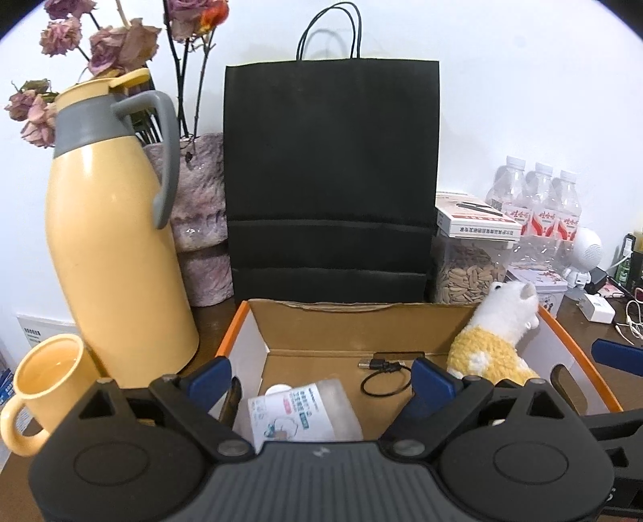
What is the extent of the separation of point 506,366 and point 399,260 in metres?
0.189

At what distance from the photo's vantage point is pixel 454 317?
29.3 centimetres

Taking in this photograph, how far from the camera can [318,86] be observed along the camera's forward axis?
0.923 feet

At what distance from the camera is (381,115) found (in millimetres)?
286

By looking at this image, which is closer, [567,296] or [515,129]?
[515,129]

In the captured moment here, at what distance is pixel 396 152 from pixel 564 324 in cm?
37.3

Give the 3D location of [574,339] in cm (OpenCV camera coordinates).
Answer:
(37.7, 7.5, 32.1)

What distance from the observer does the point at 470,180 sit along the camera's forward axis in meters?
0.414

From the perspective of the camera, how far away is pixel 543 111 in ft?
1.093

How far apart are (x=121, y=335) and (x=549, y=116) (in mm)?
686

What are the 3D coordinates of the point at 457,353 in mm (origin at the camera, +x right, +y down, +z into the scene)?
(126, 59, 253)

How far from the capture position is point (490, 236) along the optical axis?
0.297 meters

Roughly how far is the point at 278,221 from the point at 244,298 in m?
0.121

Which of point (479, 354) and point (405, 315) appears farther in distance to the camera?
point (405, 315)

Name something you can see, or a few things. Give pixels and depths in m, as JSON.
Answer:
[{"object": "box", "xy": [361, 321], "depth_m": 0.303}]

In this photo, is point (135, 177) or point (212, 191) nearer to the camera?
point (135, 177)

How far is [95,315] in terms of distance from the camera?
0.222 metres

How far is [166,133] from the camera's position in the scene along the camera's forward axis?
0.635 feet
